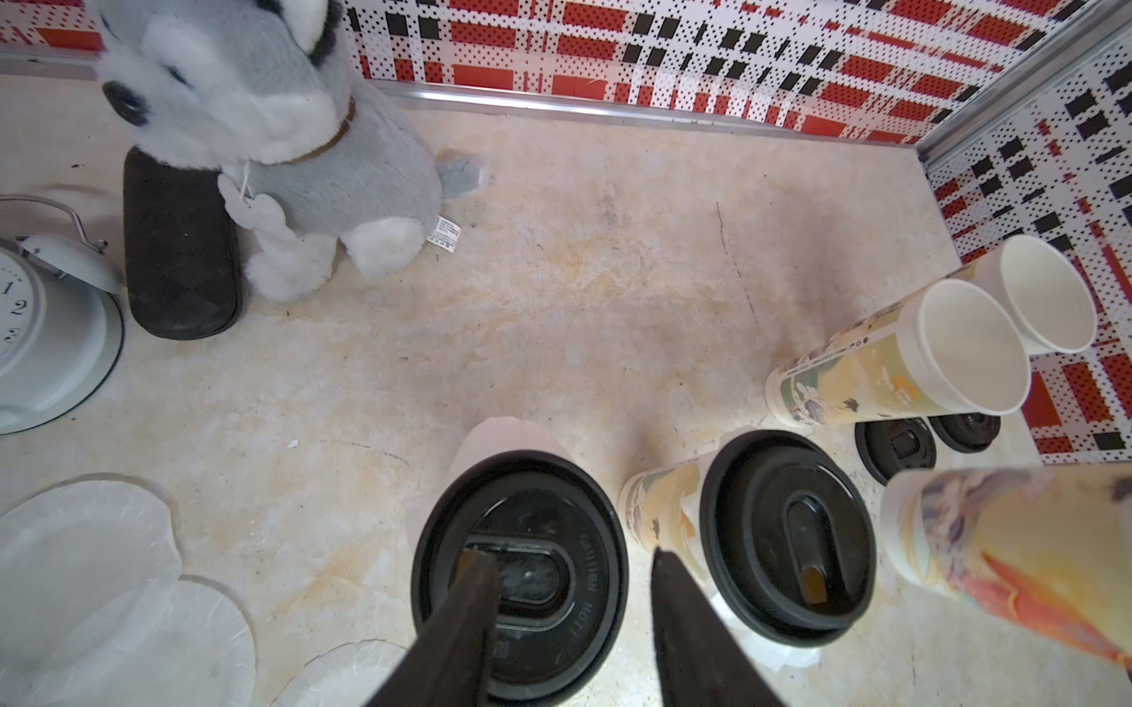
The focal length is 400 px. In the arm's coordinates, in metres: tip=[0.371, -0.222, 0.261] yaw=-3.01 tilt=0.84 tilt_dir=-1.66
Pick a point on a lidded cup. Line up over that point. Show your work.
Lidded cup: pixel (551, 490)
Spot straight below the gripper: (533, 546)
Gap right in the image ≈ 0.007 m
Gap up in the image ≈ 0.019 m
Image right, in the arm's axes = (cos(yaw), sin(yaw)) = (cos(-3.01), sin(-3.01)) = (-0.991, -0.131)
Image up, in the arm's axes = (-sin(yaw), cos(yaw)) = (0.131, -0.991)
Move = gap right · image right + gap up · image up = 0.007 · (-0.991, -0.131) + 0.019 · (0.131, -0.991) = (-0.004, -0.020) m
New position = tip + move = (0.371, -0.222) + (-0.004, -0.020) = (0.367, -0.242) m
Distance to move = √((-0.004)² + (-0.020)²) = 0.02040 m
Lined up to begin with (within 0.02 m)? 0.02040 ≥ 0.02, so no
